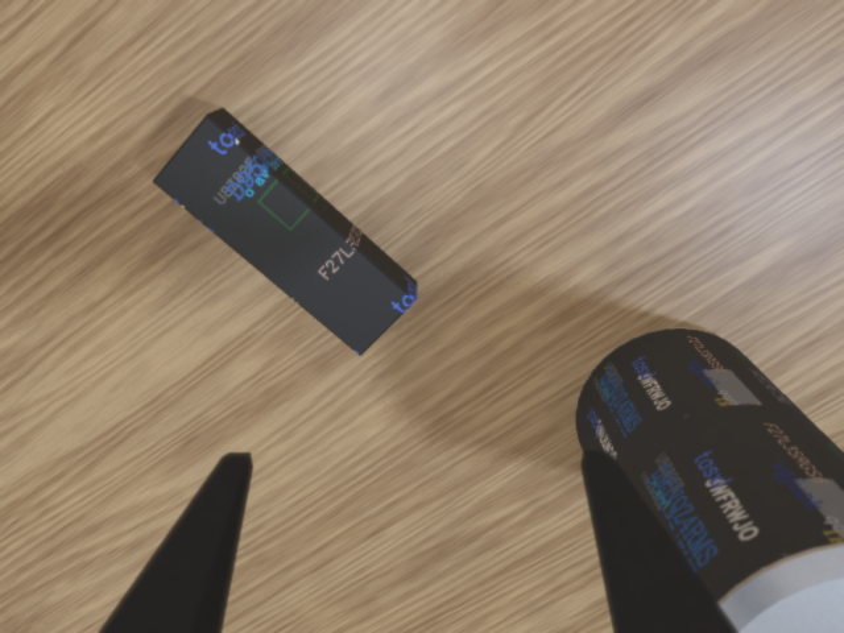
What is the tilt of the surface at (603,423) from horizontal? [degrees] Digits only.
90
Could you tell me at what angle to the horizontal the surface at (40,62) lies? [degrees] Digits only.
0
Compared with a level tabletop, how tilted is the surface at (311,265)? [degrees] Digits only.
0
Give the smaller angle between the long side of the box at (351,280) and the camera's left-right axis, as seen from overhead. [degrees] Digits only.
44
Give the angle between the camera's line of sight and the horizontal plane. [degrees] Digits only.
69
